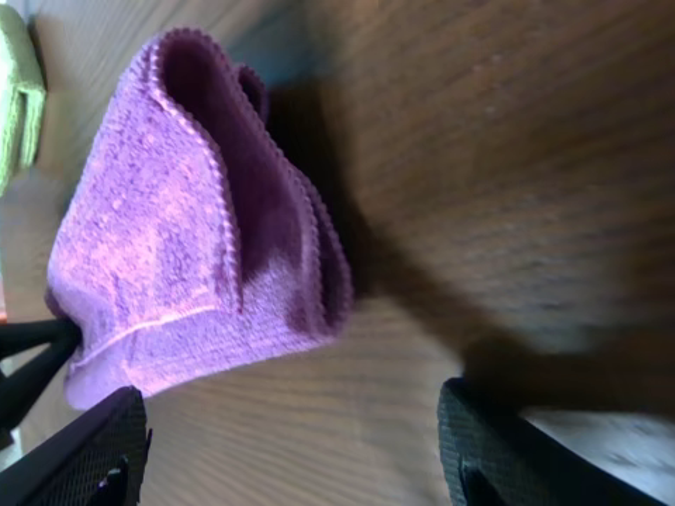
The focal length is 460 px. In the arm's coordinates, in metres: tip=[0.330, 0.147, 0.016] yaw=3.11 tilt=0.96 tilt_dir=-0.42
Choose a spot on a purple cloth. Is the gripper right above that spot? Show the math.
Purple cloth: at (173, 208)
Where the gripper would land: (380, 384)
Offset right in the image: about -0.061 m
Offset up in the image: about 0.042 m
Image right, in the arm's axes = (cos(yaw), sin(yaw)) = (cos(3.11), sin(3.11)) = (-1.000, 0.032)
Image up, in the arm's axes = (-sin(yaw), cos(yaw)) = (-0.032, -1.000)
Move = offset right * image right + offset up * image up = -0.061 * (-1.000, 0.032) + 0.042 * (-0.032, -1.000) = (0.060, -0.044) m
Goal = tip + move = (0.330, 0.147) + (0.060, -0.044) = (0.390, 0.103) m
Distance to move = sqrt(0.060^2 + (-0.044)^2) = 0.074 m
Lined up (within 0.02 m)? 0.074 >= 0.02, so no
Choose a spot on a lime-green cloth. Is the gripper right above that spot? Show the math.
Lime-green cloth: at (9, 103)
Where the gripper would land: (380, 384)
Offset right in the image: about -0.394 m
Offset up in the image: about 0.128 m
Image right, in the arm's axes = (cos(yaw), sin(yaw)) = (cos(3.11), sin(3.11)) = (-1.000, 0.032)
Image up, in the arm's axes = (-sin(yaw), cos(yaw)) = (-0.032, -1.000)
Move = offset right * image right + offset up * image up = -0.394 * (-1.000, 0.032) + 0.128 * (-0.032, -1.000) = (0.390, -0.141) m
Goal = tip + move = (0.330, 0.147) + (0.390, -0.141) = (0.720, 0.006) m
Distance to move = sqrt(0.390^2 + (-0.141)^2) = 0.415 m
Lined up (within 0.02 m)? 0.415 >= 0.02, so no
